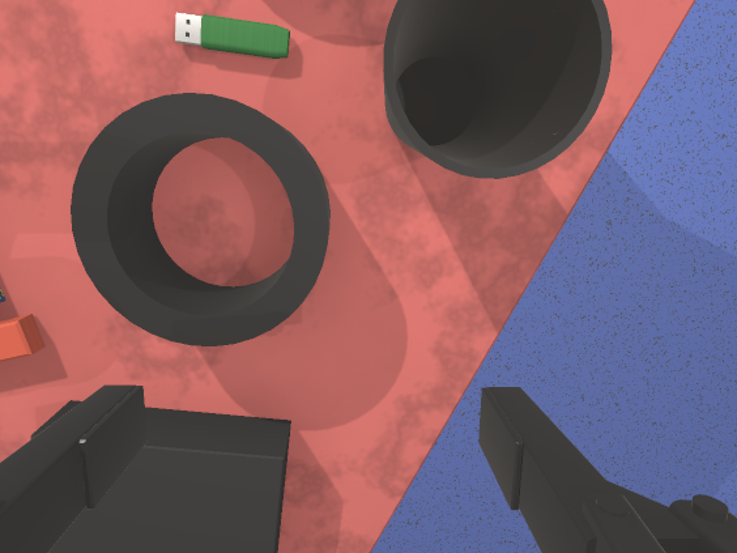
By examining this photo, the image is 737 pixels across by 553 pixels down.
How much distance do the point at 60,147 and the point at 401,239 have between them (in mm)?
175

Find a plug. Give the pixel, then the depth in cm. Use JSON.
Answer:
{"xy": [233, 35], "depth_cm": 21.2}

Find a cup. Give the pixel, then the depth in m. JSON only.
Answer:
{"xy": [495, 62], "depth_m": 0.199}

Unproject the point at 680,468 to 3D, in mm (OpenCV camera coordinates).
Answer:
(727, 449, 1125)

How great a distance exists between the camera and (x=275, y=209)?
0.240m

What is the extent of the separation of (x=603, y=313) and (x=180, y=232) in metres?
0.988

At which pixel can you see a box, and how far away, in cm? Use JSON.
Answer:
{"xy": [182, 507], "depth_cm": 23.6}

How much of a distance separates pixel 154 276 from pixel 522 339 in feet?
3.032

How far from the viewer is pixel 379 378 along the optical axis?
265 mm

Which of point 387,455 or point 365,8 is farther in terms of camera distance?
point 387,455

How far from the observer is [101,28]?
21.5 cm

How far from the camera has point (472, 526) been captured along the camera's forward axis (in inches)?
44.41

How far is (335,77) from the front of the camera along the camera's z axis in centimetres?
22.7

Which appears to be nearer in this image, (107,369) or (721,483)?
(107,369)

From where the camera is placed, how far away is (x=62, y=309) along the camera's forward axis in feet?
0.803

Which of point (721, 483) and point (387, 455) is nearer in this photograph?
point (387, 455)

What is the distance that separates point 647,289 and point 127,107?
1.065m

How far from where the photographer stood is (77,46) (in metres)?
0.216

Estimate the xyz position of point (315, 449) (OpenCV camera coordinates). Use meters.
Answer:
(-0.031, 0.100, 0.273)

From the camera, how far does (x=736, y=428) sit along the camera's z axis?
1.108 metres
